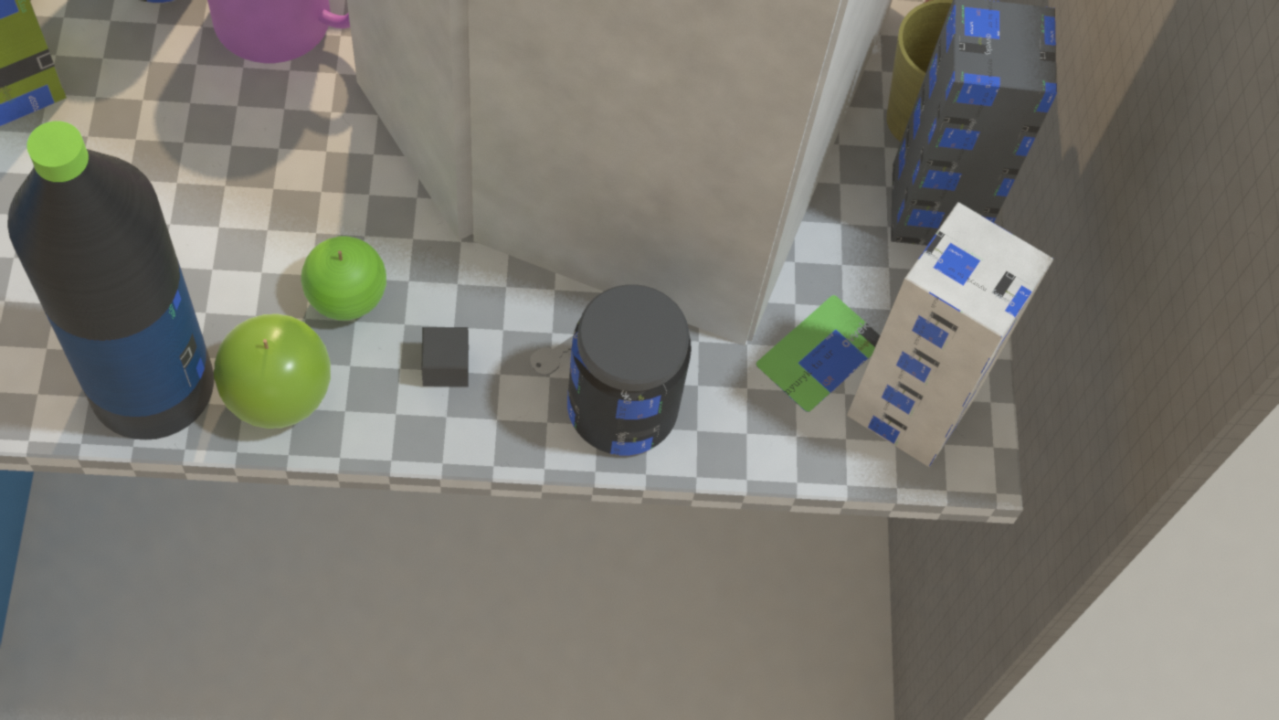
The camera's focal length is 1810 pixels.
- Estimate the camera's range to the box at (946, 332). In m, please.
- about 1.14 m
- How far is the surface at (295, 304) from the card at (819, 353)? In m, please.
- about 0.38 m
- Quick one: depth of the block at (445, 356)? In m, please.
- about 1.27 m
